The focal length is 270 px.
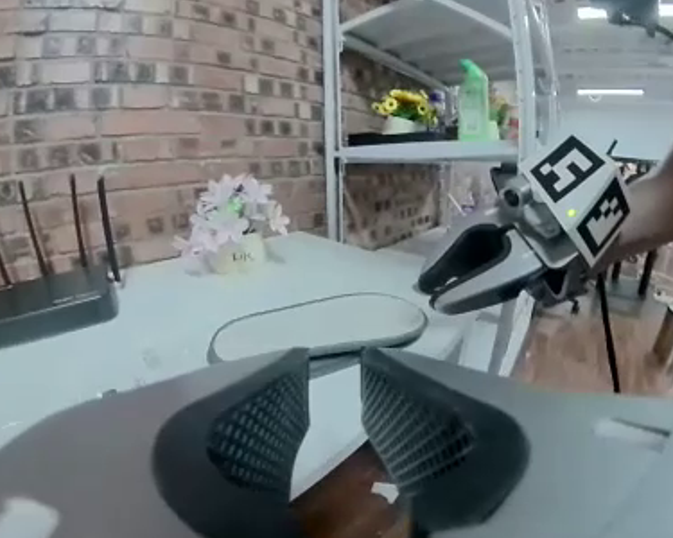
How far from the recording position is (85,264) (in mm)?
434

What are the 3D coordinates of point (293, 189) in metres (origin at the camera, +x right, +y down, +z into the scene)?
(-0.137, -0.250, 0.821)

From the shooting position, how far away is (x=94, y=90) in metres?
0.379

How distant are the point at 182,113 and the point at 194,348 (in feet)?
1.805

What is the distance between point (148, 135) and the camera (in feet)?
1.630

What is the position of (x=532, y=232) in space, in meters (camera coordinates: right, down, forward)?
(0.169, -0.026, 0.205)

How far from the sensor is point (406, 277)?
0.534 metres

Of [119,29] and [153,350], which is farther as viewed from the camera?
[119,29]

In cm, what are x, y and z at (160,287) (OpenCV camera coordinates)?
(-34.0, 4.7, 48.0)

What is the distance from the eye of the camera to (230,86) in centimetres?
58.6

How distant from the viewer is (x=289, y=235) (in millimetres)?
826

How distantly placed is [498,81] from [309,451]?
159.2 centimetres

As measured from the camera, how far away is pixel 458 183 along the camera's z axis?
1.716 metres

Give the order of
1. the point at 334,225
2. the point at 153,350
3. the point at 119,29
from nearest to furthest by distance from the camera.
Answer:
the point at 153,350 → the point at 119,29 → the point at 334,225

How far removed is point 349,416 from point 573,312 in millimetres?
2215

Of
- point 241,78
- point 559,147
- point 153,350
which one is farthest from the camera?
point 241,78

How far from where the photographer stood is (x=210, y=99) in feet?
1.852

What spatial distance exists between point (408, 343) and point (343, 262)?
0.985ft

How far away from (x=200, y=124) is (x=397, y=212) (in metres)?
0.956

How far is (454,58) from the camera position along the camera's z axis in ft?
2.802

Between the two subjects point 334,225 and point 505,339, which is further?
point 334,225

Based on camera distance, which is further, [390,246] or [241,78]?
[390,246]

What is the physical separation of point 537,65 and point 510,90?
3.558ft
